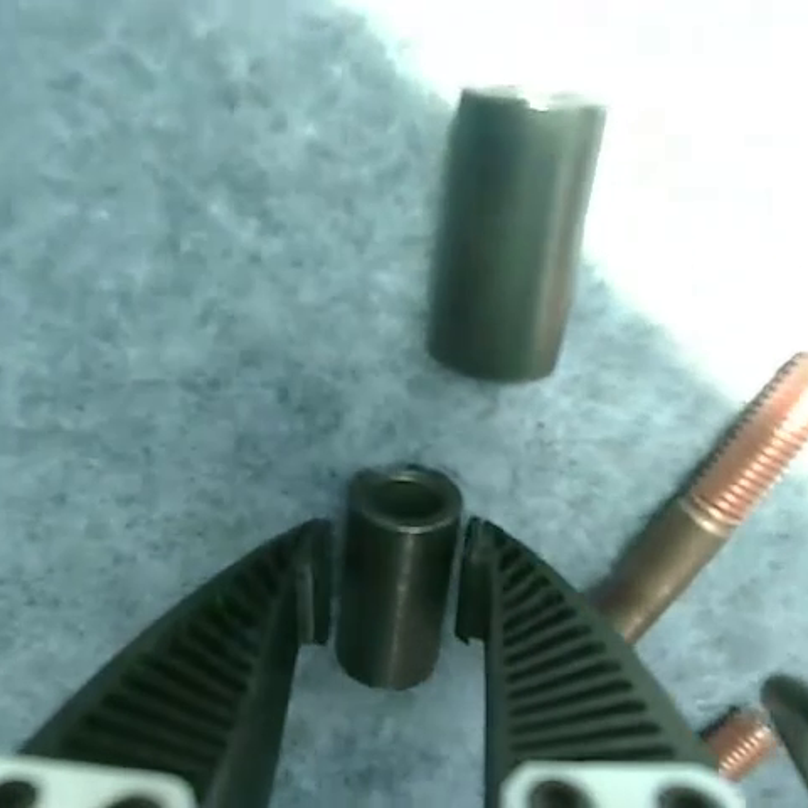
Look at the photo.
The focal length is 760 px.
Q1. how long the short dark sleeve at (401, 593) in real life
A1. 3.7 centimeters

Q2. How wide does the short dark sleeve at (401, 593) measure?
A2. 1.8 centimeters

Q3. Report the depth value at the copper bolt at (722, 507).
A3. 11.5 centimeters

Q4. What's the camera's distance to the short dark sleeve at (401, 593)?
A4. 11.3 centimeters

